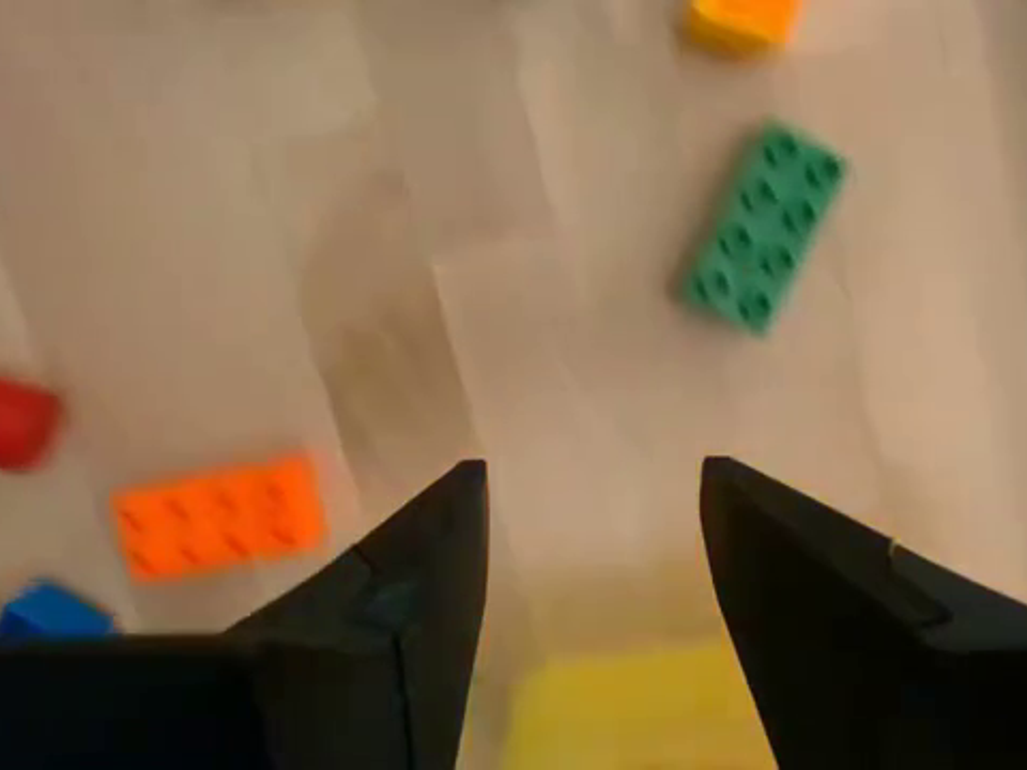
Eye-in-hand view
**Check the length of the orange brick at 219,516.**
6.7 centimetres

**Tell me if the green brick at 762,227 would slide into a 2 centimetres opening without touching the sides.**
No

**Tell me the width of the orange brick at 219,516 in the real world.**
3.4 centimetres

